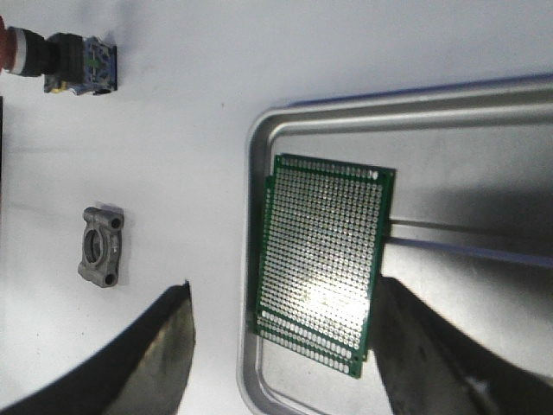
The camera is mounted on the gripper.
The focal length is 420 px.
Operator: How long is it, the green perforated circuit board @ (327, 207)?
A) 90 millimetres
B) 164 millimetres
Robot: A) 90 millimetres
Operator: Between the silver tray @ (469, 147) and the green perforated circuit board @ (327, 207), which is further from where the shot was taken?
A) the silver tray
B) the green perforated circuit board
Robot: B) the green perforated circuit board
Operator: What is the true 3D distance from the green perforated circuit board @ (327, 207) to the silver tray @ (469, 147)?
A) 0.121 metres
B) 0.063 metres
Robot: B) 0.063 metres
